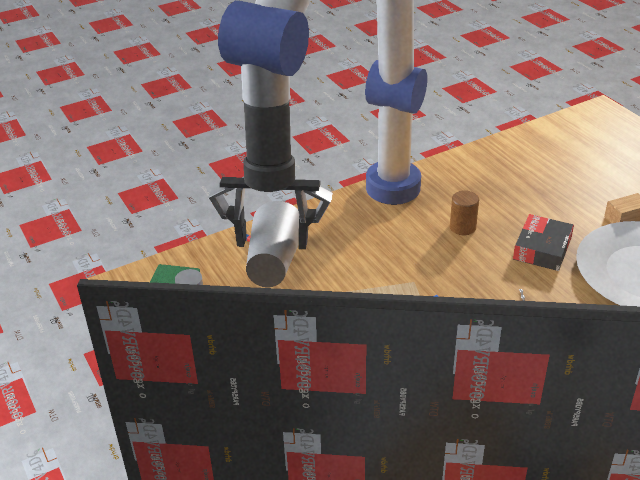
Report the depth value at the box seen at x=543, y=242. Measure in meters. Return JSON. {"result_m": 1.34}
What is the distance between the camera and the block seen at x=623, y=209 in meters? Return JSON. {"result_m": 1.39}
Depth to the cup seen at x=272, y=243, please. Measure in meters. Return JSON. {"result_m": 1.06}
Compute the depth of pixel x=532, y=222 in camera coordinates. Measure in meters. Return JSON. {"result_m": 1.38}
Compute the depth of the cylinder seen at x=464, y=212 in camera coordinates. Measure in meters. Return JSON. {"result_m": 1.37}
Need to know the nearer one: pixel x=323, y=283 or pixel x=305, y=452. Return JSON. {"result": "pixel x=305, y=452"}
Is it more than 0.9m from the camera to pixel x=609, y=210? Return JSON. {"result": true}
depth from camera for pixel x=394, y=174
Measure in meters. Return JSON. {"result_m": 1.45}
